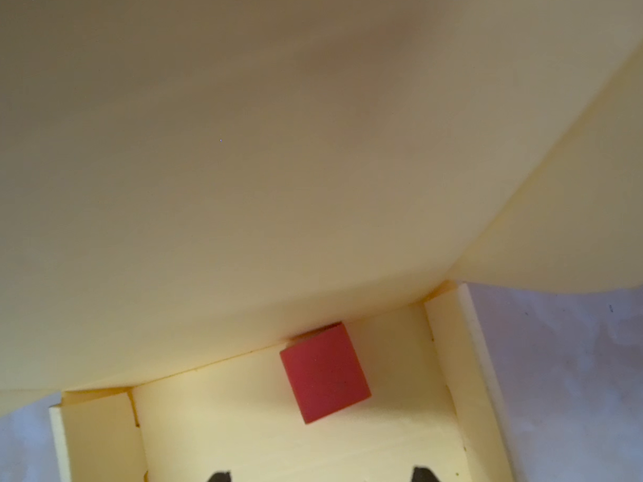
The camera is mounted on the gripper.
Give your best guess for how wide the small red square is.
~2.9 centimetres
What distance separates the small red square from the camera?
~14.7 centimetres
